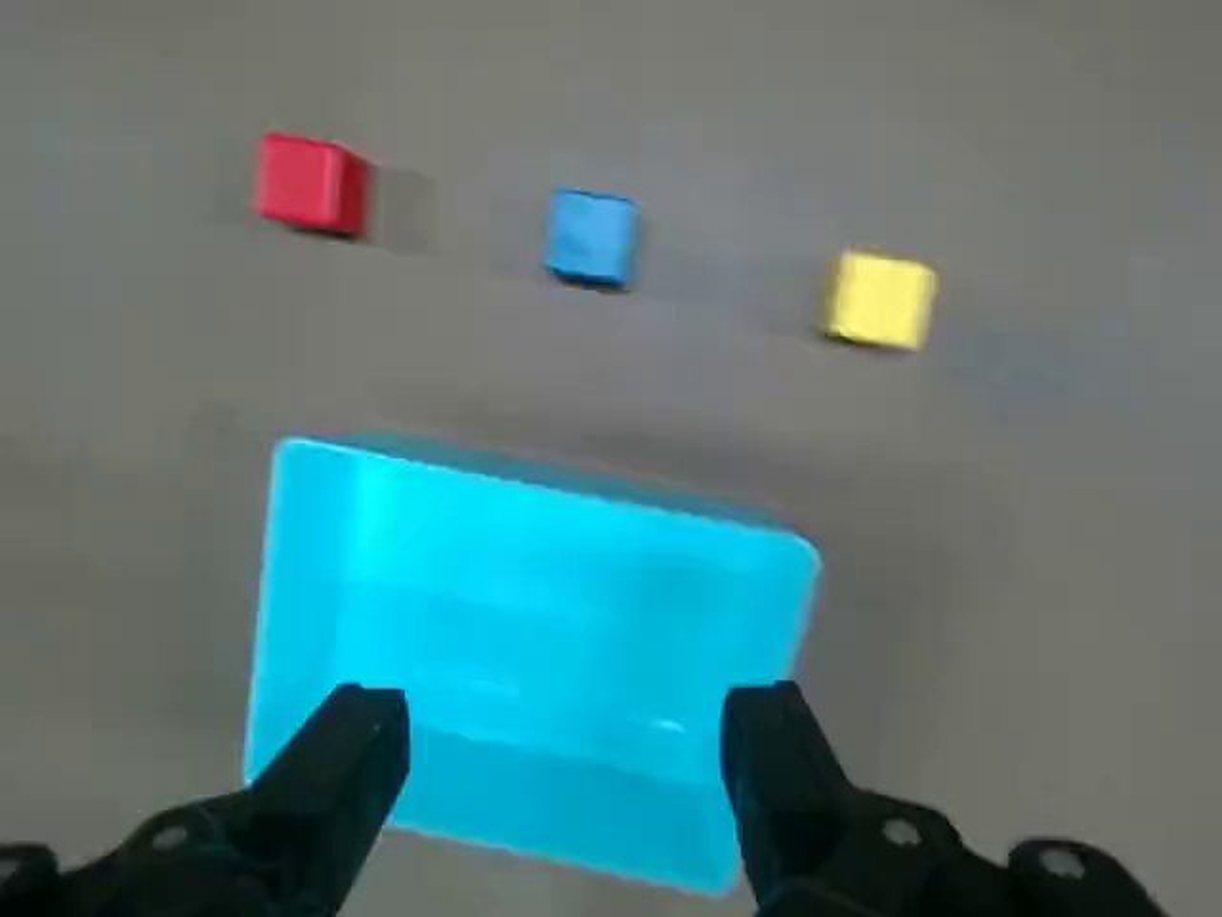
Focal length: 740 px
After rotating the image 180 degrees, is the red block near (312, 182) on the left or right of the small dark blue cube near (592, 228)?

right

Suppose a robot must pull the red block near (312, 182), not push it, so it ends up further off-centre in the image. Which side of the red block near (312, 182) should the gripper hold, left or right?

left

A sideways reach starts at the yellow block near (881, 304) and ends at the small dark blue cube near (592, 228). Which image direction is that, left or right?

left

Starting from the centre of the picture, which direction leads toward the yellow block near (881, 304), right or left?

right

